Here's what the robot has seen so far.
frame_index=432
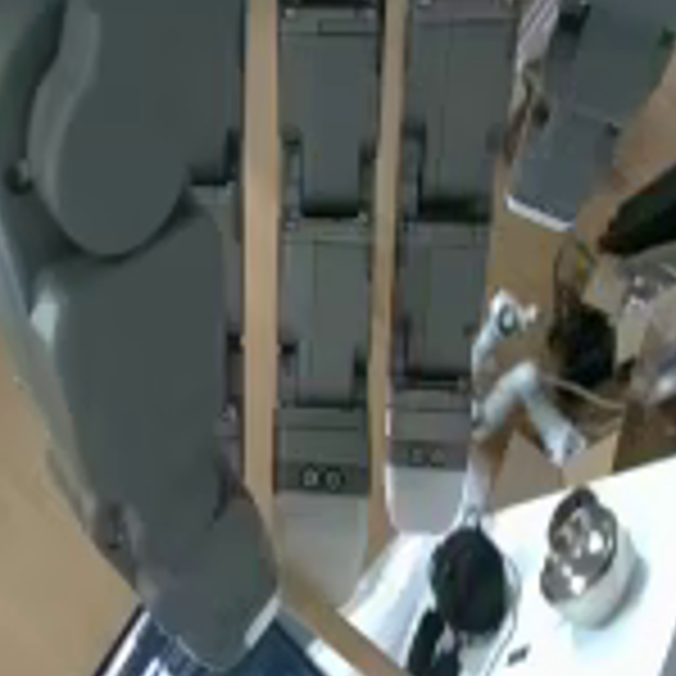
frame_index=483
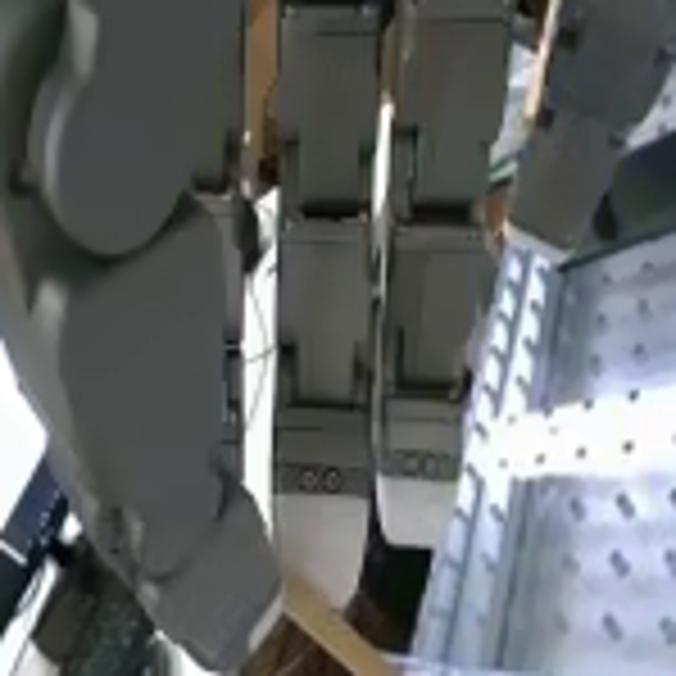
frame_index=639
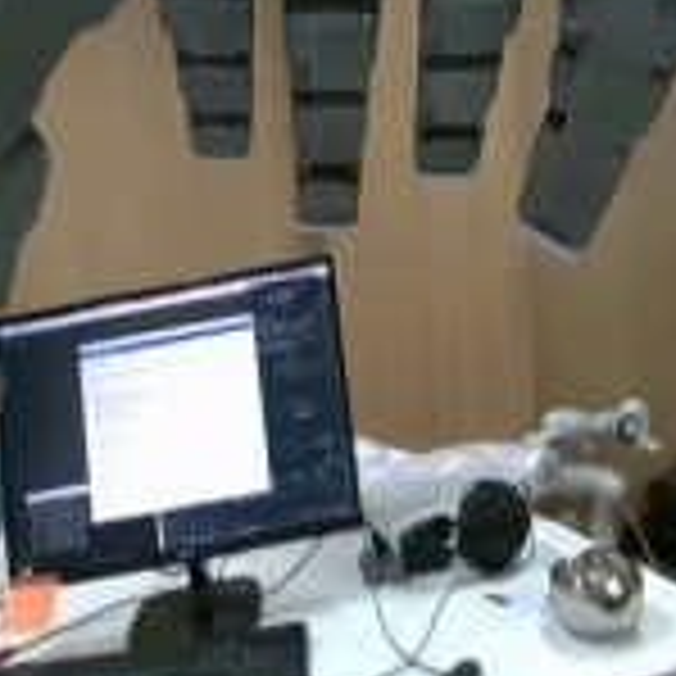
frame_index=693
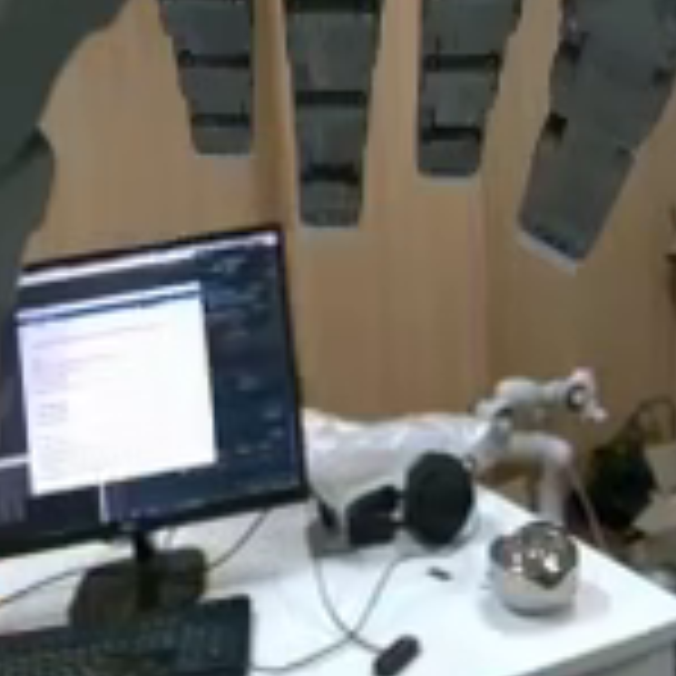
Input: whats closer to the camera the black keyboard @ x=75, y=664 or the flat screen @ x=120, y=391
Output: black keyboard
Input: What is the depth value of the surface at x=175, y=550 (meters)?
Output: 1.00
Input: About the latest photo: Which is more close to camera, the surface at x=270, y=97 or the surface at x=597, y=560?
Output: surface at x=597, y=560
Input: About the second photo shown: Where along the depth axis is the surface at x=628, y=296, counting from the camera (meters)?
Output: 0.39
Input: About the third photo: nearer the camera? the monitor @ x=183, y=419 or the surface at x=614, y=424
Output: monitor @ x=183, y=419
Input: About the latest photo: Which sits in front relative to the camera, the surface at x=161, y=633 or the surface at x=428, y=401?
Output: surface at x=161, y=633
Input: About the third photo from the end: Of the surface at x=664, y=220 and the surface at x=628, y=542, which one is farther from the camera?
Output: surface at x=664, y=220
